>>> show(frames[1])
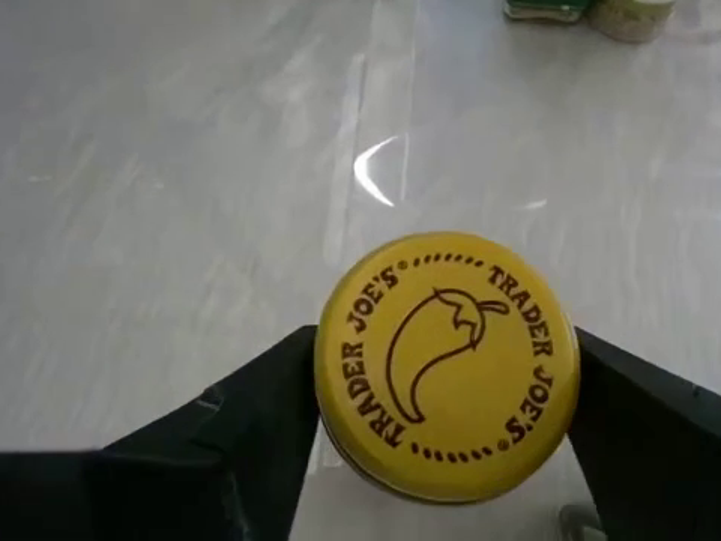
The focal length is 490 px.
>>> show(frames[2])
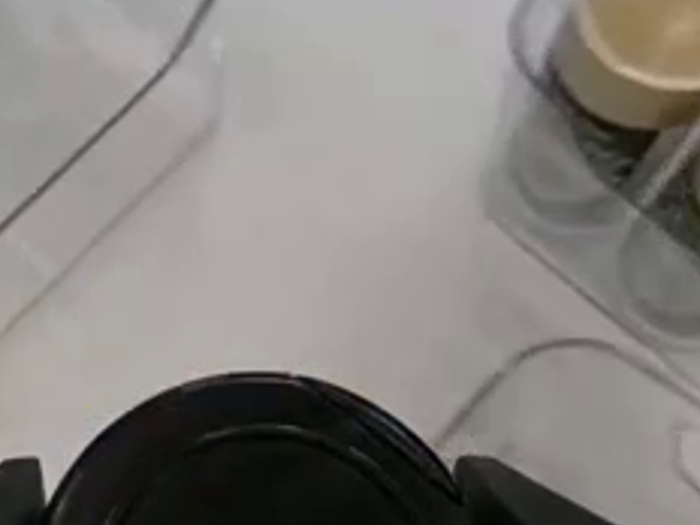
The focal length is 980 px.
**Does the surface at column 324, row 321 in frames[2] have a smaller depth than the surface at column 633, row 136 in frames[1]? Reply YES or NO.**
NO

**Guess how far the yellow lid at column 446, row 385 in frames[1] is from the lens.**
approximately 84 mm

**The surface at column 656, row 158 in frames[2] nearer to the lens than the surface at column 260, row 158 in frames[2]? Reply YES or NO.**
YES

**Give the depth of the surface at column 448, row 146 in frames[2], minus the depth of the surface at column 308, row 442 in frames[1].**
361 mm

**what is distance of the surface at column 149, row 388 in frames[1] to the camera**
approximately 198 mm

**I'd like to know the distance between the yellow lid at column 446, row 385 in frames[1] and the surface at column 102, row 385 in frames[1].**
approximately 166 mm

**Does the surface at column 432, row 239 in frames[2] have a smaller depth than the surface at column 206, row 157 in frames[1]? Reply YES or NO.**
NO

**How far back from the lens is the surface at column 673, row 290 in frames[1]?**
approximately 197 mm

